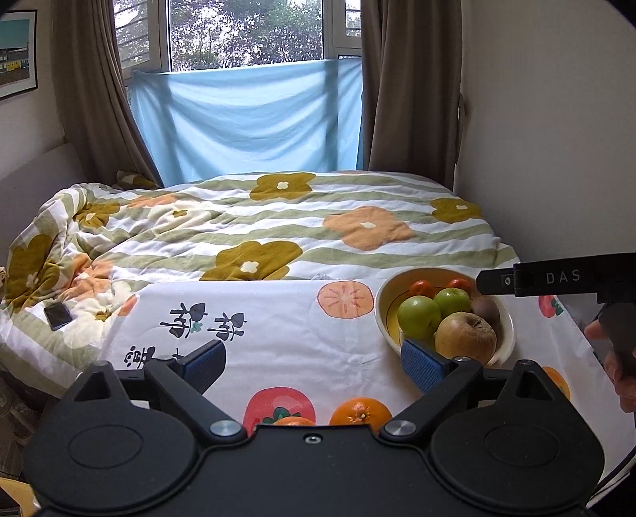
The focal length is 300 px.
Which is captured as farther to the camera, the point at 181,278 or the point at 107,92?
the point at 107,92

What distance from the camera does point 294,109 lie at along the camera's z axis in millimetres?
1434

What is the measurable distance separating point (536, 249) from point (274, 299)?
1.01m

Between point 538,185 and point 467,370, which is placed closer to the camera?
point 467,370

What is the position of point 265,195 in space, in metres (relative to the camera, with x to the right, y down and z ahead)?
(-0.198, -0.334, 1.195)

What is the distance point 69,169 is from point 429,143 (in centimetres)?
199.7

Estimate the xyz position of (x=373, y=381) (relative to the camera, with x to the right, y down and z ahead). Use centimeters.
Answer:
(6.9, 12.2, 32.3)

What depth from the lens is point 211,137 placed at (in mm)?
1480

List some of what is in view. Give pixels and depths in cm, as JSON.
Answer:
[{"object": "cloth", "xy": [286, 338], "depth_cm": 37.9}, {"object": "bowl", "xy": [384, 306], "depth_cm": 39.1}, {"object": "orange", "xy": [360, 412], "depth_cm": 24.5}]

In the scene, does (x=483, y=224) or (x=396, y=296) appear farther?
(x=483, y=224)

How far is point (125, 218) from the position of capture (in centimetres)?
104.0

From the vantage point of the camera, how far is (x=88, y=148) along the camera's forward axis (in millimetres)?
1263

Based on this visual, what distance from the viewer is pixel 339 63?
4.204 ft

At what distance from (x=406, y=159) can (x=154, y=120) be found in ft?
4.77

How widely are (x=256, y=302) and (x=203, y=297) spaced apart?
0.289 ft

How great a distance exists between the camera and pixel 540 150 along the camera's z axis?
0.76 metres

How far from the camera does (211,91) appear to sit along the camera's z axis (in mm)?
1323

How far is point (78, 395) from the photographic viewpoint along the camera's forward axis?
0.217 feet
